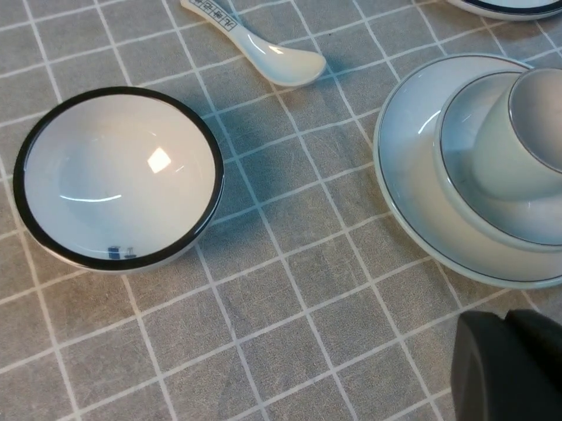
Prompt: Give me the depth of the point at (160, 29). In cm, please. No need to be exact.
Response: About 40 centimetres.

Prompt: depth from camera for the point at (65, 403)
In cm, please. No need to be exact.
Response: About 30 centimetres.

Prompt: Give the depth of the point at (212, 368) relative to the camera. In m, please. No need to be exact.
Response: About 0.31 metres.

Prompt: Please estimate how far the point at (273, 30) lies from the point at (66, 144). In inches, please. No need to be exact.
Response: About 7 inches.

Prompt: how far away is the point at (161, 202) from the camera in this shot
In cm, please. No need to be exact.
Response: About 32 centimetres.

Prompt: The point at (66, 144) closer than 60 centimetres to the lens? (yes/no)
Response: Yes.

